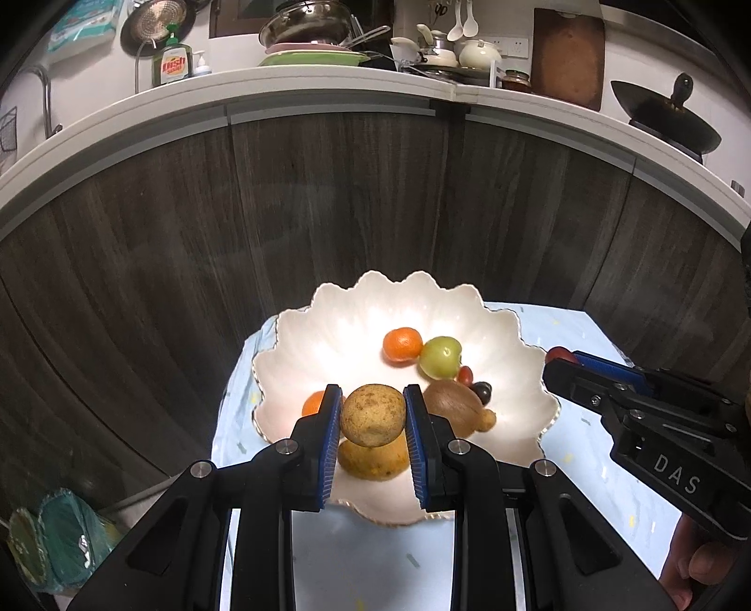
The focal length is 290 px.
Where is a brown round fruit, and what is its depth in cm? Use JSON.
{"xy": [374, 412], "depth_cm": 10.0}
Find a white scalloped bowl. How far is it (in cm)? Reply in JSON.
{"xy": [329, 342], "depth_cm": 32.2}
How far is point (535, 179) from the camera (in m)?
0.416
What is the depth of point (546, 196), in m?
0.415
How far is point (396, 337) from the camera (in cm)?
30.4
